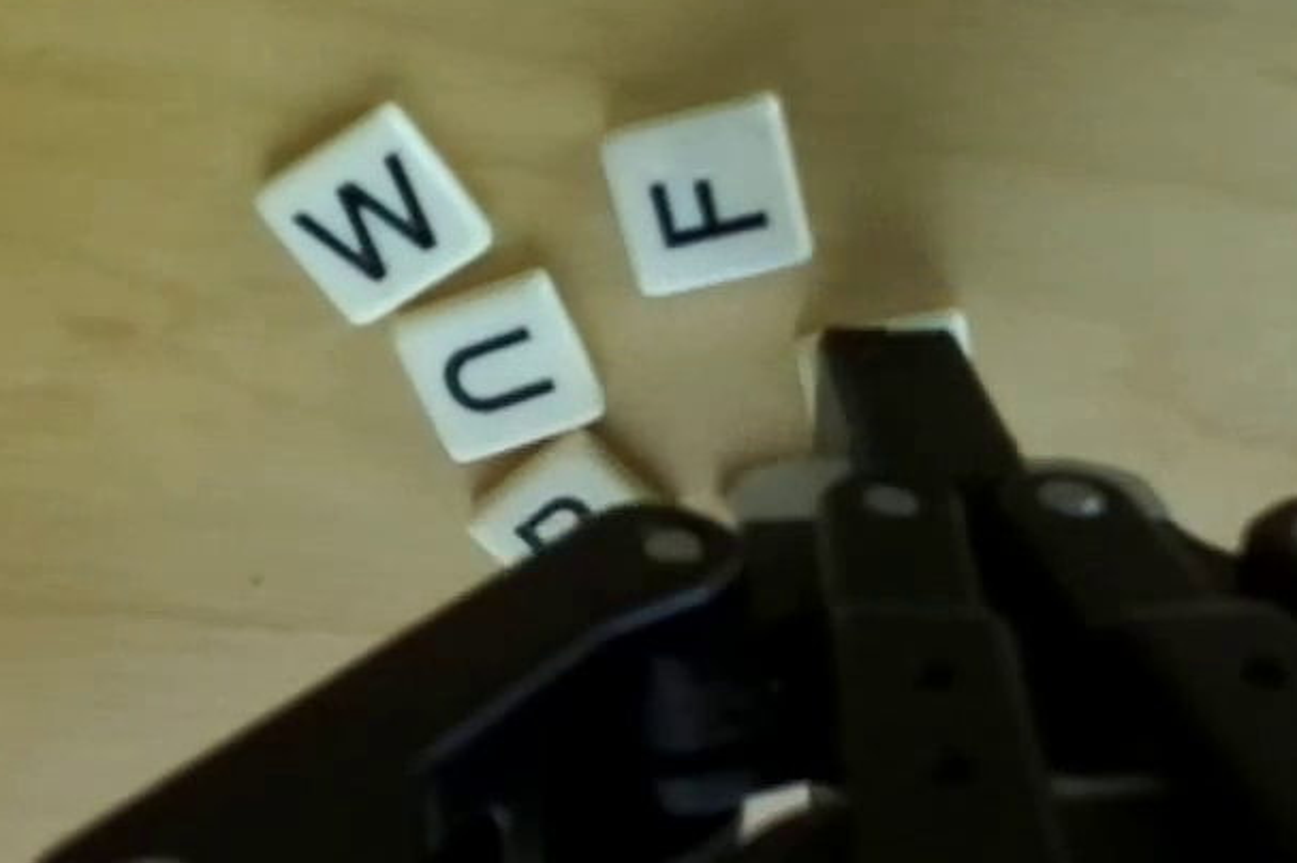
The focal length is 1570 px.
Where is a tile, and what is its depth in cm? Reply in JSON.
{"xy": [706, 195], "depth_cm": 16.3}
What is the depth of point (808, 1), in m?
0.158
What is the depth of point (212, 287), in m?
0.174
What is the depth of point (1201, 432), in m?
0.179
